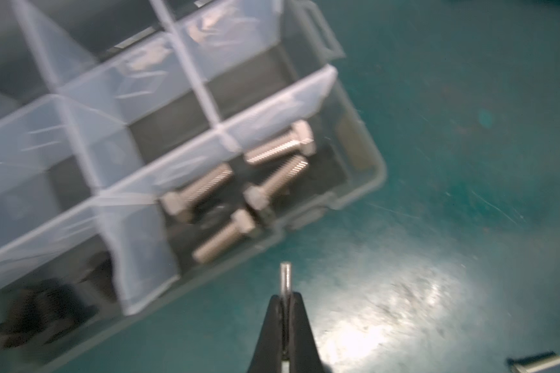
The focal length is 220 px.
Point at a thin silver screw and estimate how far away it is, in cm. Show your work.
Position in the image: (297, 140)
Endpoints: (255, 147), (313, 136)
Span in pixels = √((313 - 255)² + (147 - 136)²) = 59 px
True span ≈ 4.1 cm
Distance = focal length × true span / span in pixels = 220 × 4.1 / 59 = 15.3 cm
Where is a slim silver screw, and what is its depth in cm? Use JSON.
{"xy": [179, 202], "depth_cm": 14.5}
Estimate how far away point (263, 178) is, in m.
0.166
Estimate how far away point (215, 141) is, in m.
0.122
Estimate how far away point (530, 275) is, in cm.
16.1
